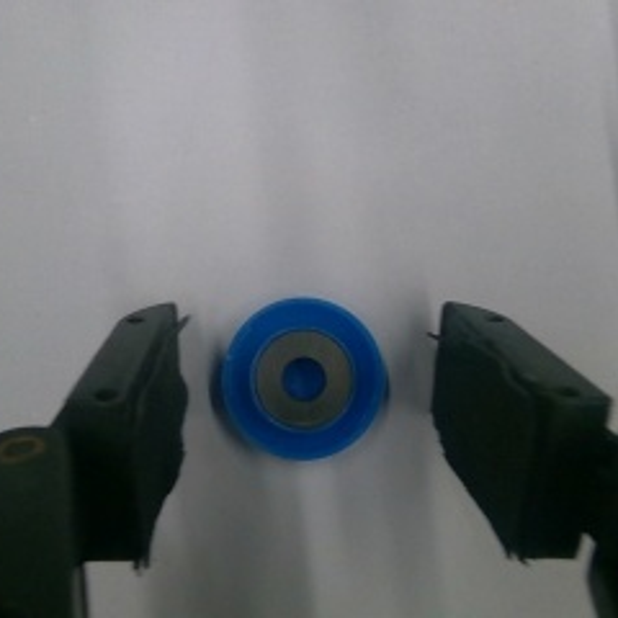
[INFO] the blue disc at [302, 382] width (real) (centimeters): 2.9
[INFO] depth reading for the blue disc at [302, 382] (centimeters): 10.2
